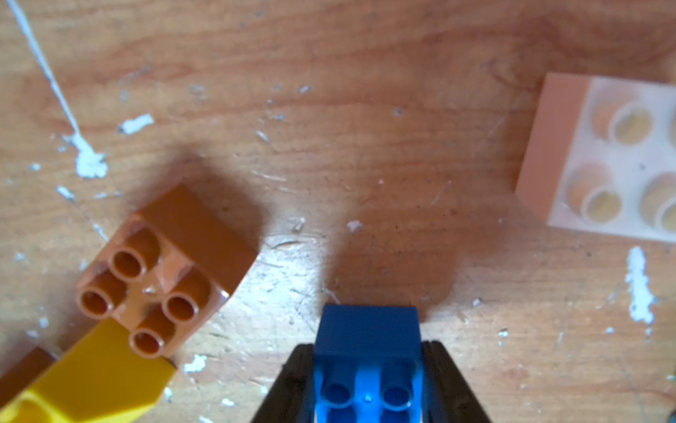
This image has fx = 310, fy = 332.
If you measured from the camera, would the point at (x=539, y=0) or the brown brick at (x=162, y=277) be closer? I'd say the point at (x=539, y=0).
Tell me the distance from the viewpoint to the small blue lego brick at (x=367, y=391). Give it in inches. Roughly 3.7 inches.
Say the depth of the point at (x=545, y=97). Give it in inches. It's 2.9 inches away.
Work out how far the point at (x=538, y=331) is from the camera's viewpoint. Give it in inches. Roughly 4.1 inches from the viewpoint.
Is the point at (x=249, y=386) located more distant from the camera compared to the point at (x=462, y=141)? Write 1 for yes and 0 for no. 1
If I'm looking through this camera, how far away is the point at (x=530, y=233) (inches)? I'd estimate 3.6 inches.
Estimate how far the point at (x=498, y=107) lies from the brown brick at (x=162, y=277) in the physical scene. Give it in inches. Roughly 3.8 inches in a straight line.
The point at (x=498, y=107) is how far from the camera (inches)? Somewhere near 3.1 inches.
